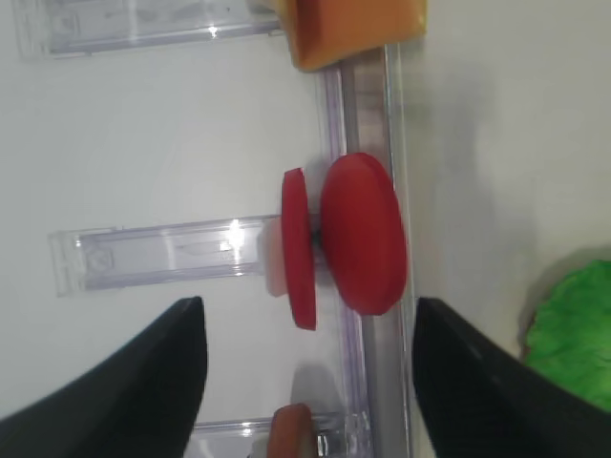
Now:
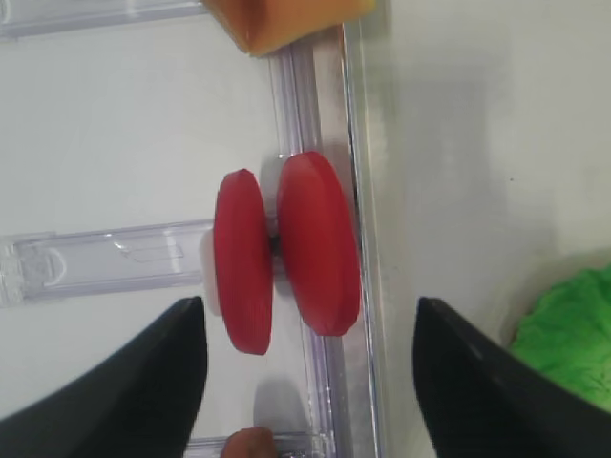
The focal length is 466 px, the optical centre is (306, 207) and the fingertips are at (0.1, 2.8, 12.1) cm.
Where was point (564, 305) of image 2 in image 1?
[577, 292]
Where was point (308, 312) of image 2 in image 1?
[354, 294]
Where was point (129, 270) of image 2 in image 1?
[184, 262]
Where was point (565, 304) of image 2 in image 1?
[578, 291]
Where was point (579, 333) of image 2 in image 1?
[590, 317]
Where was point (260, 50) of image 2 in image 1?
[312, 64]
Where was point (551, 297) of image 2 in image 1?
[565, 284]
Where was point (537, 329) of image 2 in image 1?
[553, 314]
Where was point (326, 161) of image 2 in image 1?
[375, 160]
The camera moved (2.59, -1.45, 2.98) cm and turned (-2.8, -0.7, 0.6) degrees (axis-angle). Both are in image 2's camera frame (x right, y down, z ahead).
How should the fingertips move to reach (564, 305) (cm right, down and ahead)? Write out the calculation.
Match in image 1: (577, 292)
Lens distortion: small
Without the rotation = (577, 292) rotated by (2.8, 0.7, -0.6) degrees = (583, 266)
Parallax in y = 266 - 305 = -39 px
Pixels from centre = 266 - 207 = 59 px
Depth = (focal length * move down - pixels from centre * move ahead) / parallax = (466 * (-1.45) - 59 * 2.98) / (-39) = (-675.7 - 175.82) / (-39) = -851.52 / (-39) = 21.8 cm
Right of the camera: about 11.9 cm
Down from the camera: about 4.5 cm
Offset = (right, down, depth) - fingertips = (11.9, 4.5, 21.8) - (0.1, 2.8, 12.1) = (11.8, 1.7, 9.7) cm
Between the fingers? no
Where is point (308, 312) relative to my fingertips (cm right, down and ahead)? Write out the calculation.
Match in image 1: (354, 294)
Lens distortion: small
Without the rotation = (354, 294) rotated by (2.8, 0.7, -0.6) degrees = (360, 270)
Parallax in x = 360 - 308 = 52 px
Pixels from centre = 360 - 306 = 54 px
Depth = (focal length * move right - pixels from centre * move ahead) / parallax = (466 * 2.59 - 54 * 2.98) / 52 = (1206.94 - 160.92) / 52 = 1046.02 / 52 = 20.1 cm
Right of the camera = (x - centre x) * depth / focal length = (308 - 306) * 20.1 / 466 = 0.1 cm
Down from the camera = (y - centre y) * depth / focal length = (312 - 207) * 20.1 / 466 = 4.5 cm
Offset = (right, down, depth) - fingertips = (0.1, 4.5, 20.1) - (0.1, 2.8, 12.1) = (0.0, 1.7, 8.0) cm
Between the fingers? no
